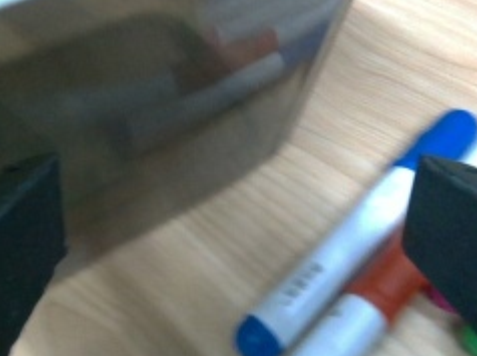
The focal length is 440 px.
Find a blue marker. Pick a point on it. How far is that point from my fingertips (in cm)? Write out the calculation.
Where the fingertips would meet: pixel (224, 183), depth: about 11.2 cm
Blue marker: pixel (273, 325), depth: about 13.0 cm
Ahead = object depth - fingertip depth = 13.0 - 11.2 = 1.8 cm
Right of the fingertips: about 1.6 cm
Down from the fingertips: about 4.4 cm
Distance = sqrt(ahead^2 + right^2 + down^2) = sqrt(1.8^2 + 1.6^2 + 4.4^2) = 5.0 cm
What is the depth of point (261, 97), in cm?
14.2
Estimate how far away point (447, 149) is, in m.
0.168
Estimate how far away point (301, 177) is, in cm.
17.8
